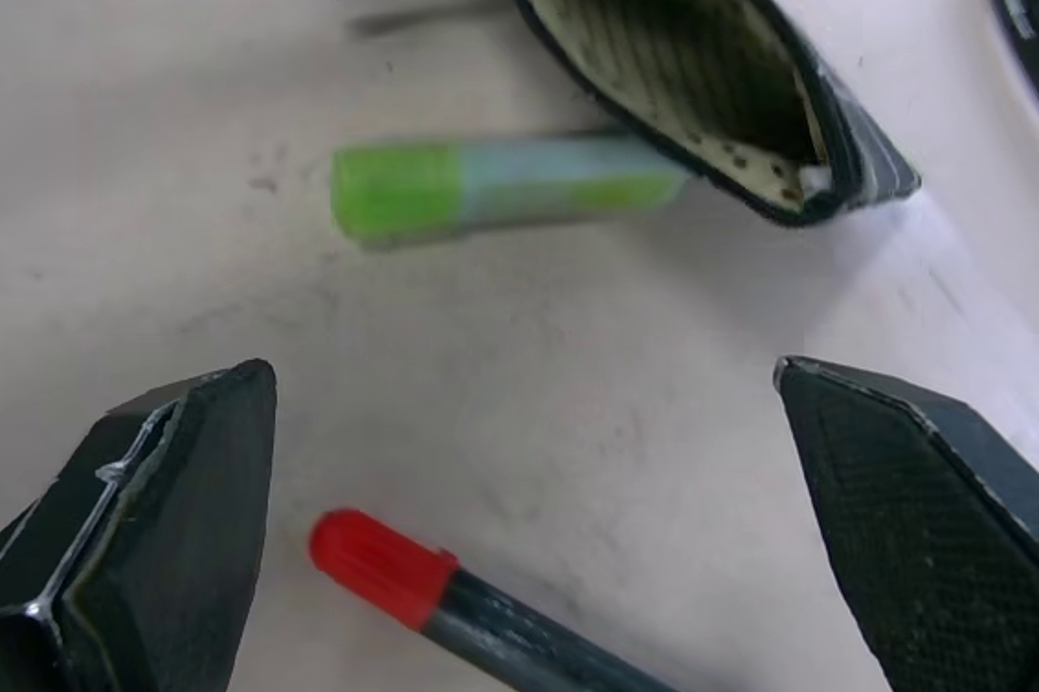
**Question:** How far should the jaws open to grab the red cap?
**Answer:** 0.014 metres

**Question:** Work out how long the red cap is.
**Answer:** 0.029 metres

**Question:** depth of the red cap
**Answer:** 0.143 metres

